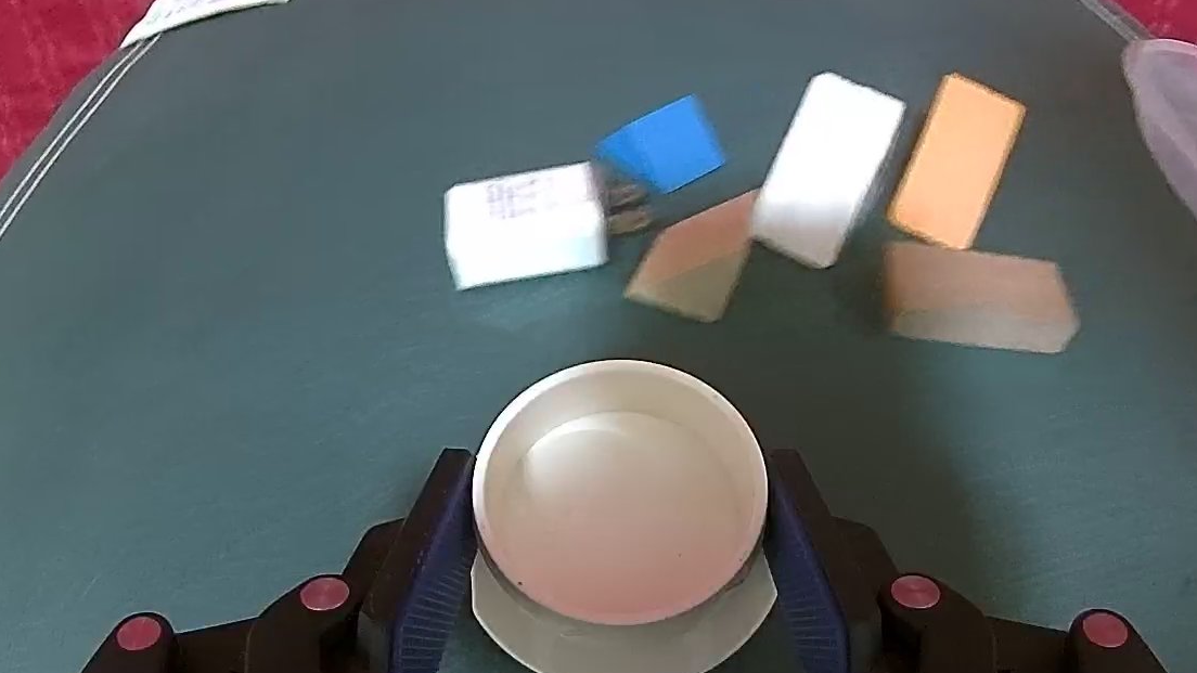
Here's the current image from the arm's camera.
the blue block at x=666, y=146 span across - 1.4 inches
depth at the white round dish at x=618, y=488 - 4.4 inches
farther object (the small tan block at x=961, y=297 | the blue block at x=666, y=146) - the blue block
